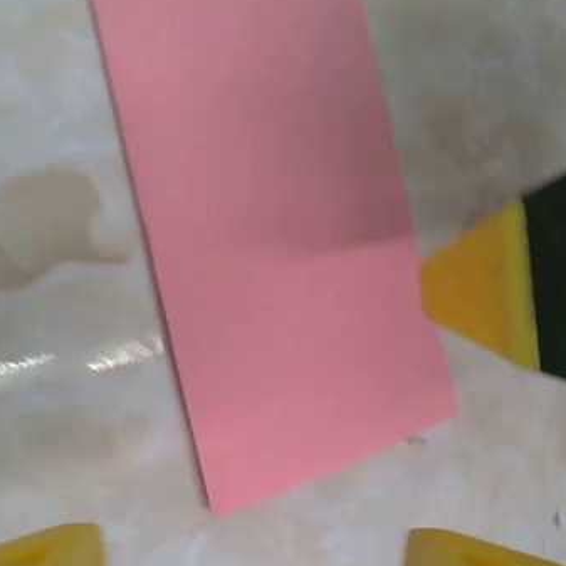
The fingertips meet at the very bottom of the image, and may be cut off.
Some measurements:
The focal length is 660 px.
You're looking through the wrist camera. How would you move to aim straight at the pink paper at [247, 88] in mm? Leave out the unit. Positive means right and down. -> [-2, -47]
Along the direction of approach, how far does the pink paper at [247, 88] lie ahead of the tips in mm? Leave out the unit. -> 133
